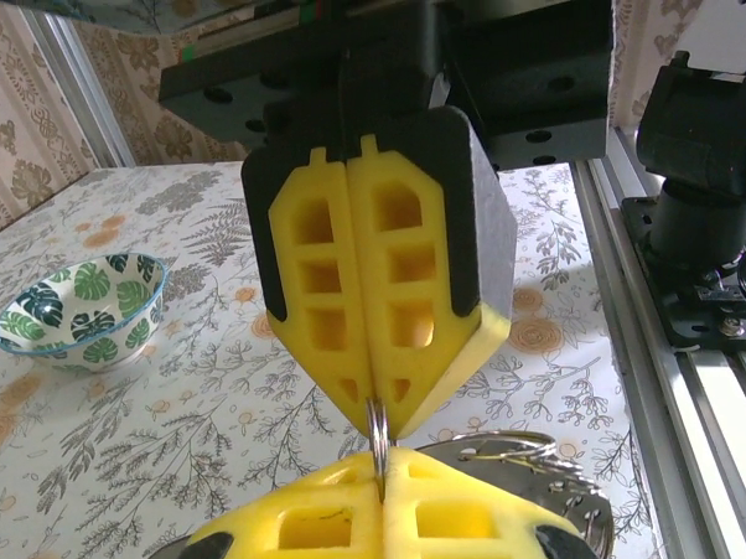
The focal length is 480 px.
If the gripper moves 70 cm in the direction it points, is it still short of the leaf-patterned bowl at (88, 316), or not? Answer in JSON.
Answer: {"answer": false}
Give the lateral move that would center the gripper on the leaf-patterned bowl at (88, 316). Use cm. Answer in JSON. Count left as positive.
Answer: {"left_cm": 24.7}
